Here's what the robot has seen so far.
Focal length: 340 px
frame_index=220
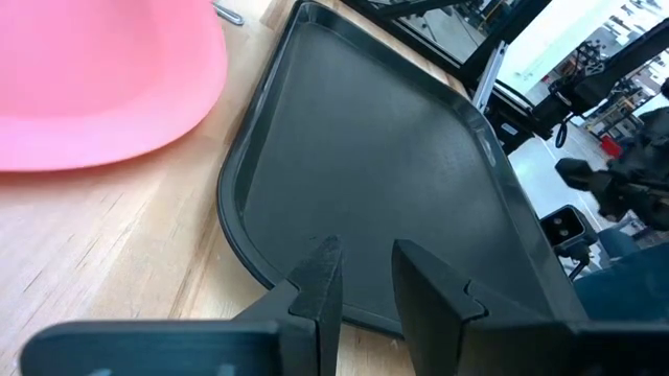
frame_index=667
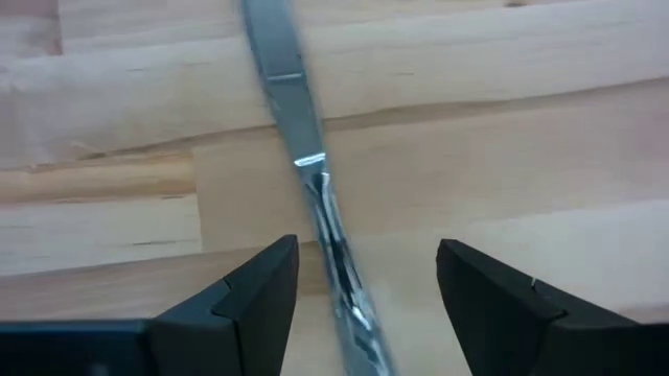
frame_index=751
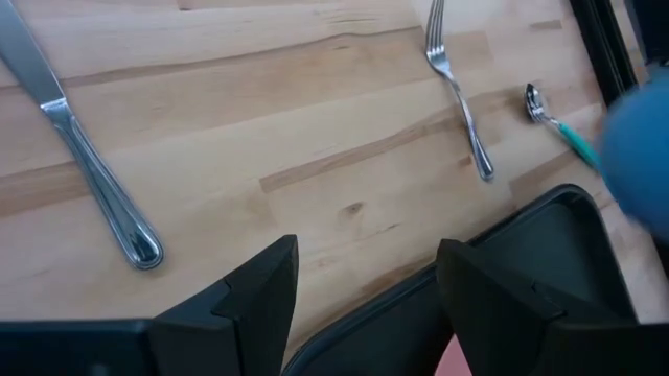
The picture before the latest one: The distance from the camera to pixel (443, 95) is 141 millimeters.
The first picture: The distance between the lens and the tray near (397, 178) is 285 millimeters.
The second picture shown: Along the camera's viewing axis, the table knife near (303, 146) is 139 millimeters out.
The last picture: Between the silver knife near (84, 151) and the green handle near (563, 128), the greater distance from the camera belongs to the green handle.
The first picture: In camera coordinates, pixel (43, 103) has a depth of 156 millimeters.
